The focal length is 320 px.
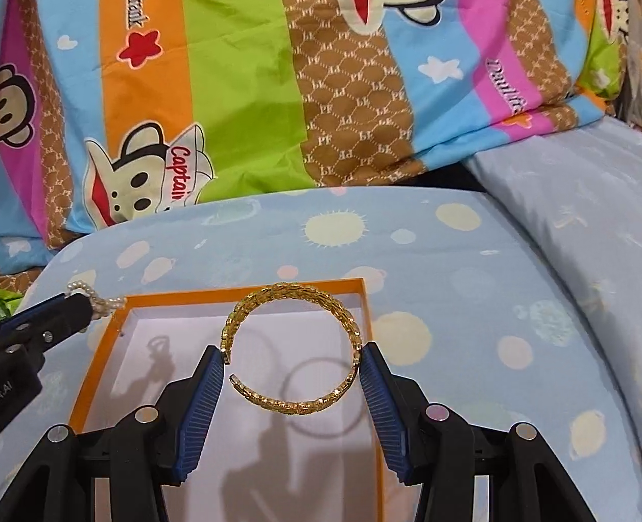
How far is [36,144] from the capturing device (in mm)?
383

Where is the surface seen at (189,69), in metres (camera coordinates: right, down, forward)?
(-0.173, -0.269, 0.351)

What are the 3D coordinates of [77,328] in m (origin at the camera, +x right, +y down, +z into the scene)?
(-0.122, 0.033, 0.122)

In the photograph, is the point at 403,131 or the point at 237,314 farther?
the point at 403,131

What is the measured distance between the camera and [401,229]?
1.017 feet

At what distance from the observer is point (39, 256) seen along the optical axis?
16.35 inches

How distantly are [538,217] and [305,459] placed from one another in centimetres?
29.1

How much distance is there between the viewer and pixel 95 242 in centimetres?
36.6

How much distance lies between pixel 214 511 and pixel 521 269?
30.7 cm

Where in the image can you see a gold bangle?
(290,346)

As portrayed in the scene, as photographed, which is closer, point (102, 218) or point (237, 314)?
point (237, 314)

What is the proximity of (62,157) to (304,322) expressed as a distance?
0.536m

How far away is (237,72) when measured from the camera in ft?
1.172

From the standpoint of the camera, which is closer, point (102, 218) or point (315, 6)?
point (315, 6)

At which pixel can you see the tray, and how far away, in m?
(105,340), 0.206 m

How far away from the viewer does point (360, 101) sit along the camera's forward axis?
37.6 cm

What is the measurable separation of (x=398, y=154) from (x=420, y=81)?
0.116 meters

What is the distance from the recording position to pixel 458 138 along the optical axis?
370 millimetres

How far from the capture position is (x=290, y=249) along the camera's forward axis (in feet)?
1.003
